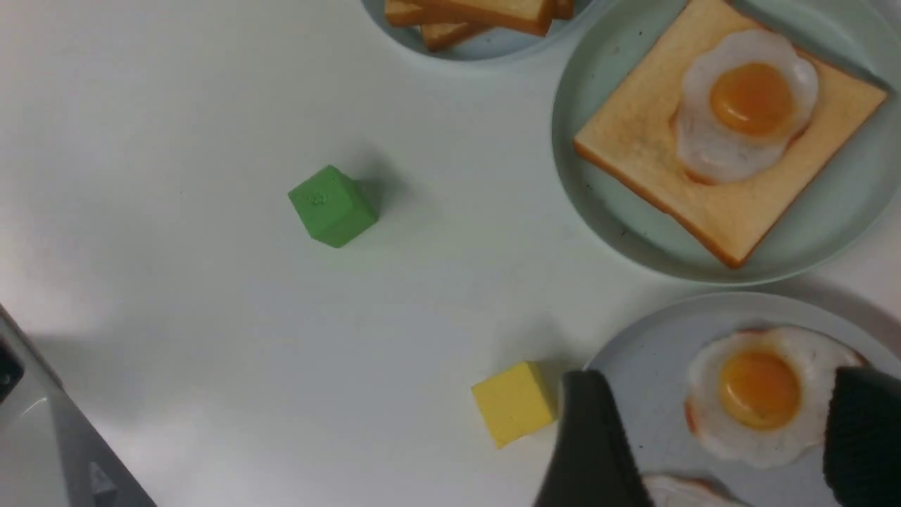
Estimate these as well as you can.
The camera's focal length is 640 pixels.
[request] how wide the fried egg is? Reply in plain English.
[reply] Probably around 8.6 cm.
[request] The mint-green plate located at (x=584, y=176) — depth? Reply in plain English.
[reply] The camera is 38.2 cm from the mint-green plate located at (x=584, y=176).
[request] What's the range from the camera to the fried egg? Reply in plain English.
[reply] Around 33.6 cm.
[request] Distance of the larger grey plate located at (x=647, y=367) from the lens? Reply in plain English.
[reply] About 35.2 cm from the camera.
